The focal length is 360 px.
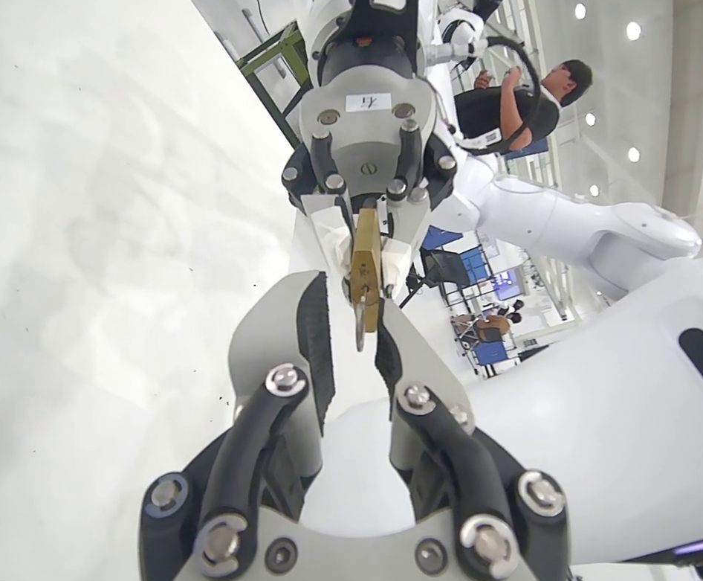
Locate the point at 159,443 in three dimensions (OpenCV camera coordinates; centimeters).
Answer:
(-13.8, 11.0, 25.1)

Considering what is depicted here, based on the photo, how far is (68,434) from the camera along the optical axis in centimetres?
20.2

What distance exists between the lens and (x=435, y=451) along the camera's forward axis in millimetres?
74

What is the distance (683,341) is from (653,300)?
5.6 centimetres

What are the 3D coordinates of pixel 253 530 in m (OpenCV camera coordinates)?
(-0.017, 0.042, 0.060)

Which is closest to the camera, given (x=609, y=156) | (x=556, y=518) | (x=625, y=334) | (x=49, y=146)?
(x=556, y=518)

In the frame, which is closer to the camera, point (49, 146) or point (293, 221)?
point (49, 146)

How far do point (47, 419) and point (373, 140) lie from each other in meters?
0.24

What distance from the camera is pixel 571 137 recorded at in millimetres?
5220

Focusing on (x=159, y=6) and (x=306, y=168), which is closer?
(x=306, y=168)

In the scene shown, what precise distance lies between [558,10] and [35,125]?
6165mm

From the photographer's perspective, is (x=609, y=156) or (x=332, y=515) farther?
(x=609, y=156)

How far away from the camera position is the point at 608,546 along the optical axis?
29.0cm

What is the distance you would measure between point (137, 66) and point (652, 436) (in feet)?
2.00

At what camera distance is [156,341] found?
0.924ft

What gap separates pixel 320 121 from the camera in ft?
0.62

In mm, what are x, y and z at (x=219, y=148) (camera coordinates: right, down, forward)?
(-170, -183, 468)

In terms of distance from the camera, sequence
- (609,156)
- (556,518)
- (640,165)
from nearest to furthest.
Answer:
(556,518)
(640,165)
(609,156)

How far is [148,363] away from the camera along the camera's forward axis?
0.883 feet

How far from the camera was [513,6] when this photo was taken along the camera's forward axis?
4.52 meters

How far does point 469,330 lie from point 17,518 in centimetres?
536.7

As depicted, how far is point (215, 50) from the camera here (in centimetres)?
54.8

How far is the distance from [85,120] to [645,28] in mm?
5493
